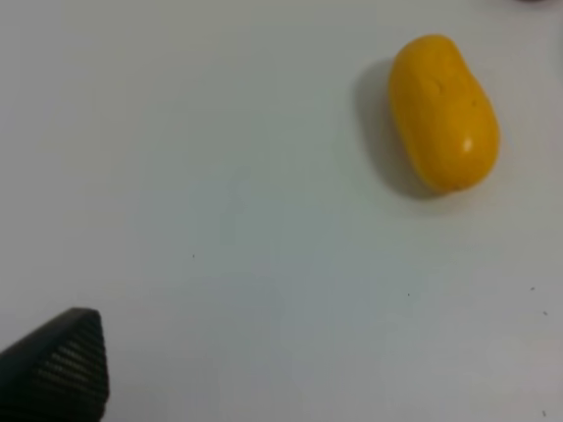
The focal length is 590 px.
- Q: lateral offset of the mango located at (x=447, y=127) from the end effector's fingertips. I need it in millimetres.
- right 75 mm
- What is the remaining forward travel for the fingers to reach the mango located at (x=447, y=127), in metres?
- 0.244 m
